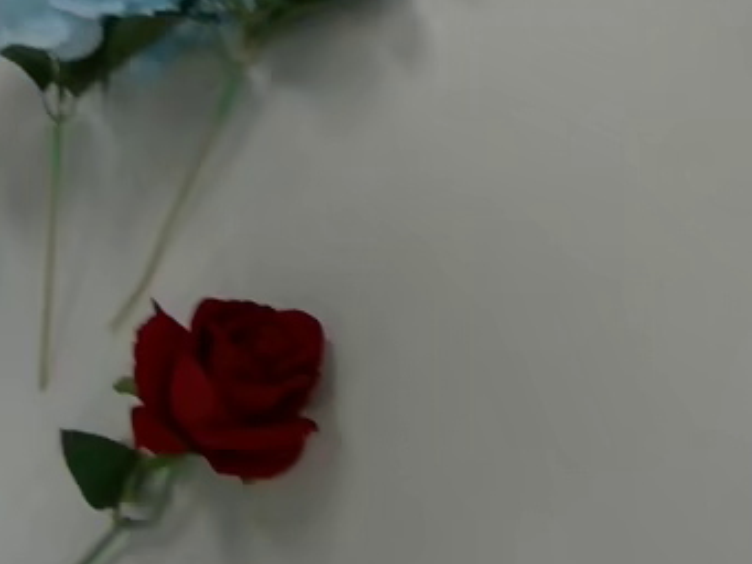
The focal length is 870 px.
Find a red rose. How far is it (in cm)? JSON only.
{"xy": [239, 391], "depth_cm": 37.4}
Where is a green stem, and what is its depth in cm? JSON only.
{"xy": [237, 71], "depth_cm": 53.7}
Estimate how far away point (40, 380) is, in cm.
52.9
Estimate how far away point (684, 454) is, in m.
0.333
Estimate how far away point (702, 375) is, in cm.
34.0
